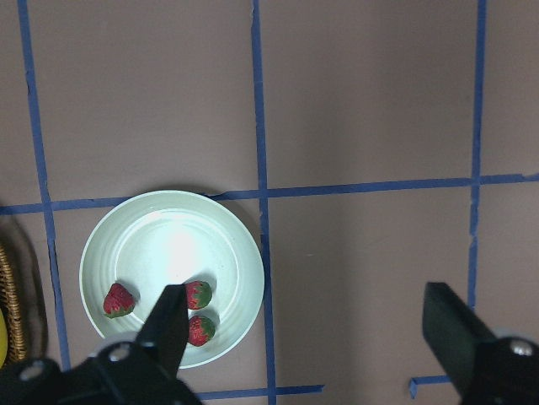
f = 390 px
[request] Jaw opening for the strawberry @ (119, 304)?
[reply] ~3.1 cm
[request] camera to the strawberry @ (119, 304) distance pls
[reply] ~41.9 cm
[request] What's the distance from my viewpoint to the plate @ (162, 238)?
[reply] ~43.6 cm
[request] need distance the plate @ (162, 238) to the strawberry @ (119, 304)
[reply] ~8.2 cm
